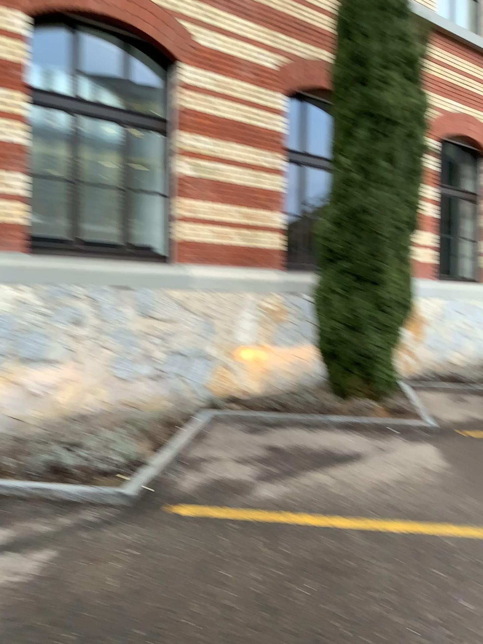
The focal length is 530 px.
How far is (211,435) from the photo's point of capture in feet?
15.7

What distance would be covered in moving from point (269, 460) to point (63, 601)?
2.24 m

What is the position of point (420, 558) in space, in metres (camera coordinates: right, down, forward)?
(0.95, 1.29, 2.82)

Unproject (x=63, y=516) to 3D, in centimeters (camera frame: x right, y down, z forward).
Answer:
(-111, 126, 334)

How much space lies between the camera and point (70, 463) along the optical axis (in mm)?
3838

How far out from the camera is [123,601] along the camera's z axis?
92.9 inches

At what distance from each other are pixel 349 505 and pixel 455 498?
86 centimetres

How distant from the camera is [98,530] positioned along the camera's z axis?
3.16m

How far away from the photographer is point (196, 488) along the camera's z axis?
12.4 ft

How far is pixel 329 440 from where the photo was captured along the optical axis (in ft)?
15.6

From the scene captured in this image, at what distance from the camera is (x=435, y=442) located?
482 cm

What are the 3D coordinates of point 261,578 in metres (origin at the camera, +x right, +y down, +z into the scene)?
(0.10, 1.29, 2.61)

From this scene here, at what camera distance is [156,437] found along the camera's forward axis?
4.57 meters

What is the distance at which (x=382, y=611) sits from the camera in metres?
2.31

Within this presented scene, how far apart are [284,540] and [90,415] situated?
8.25 ft
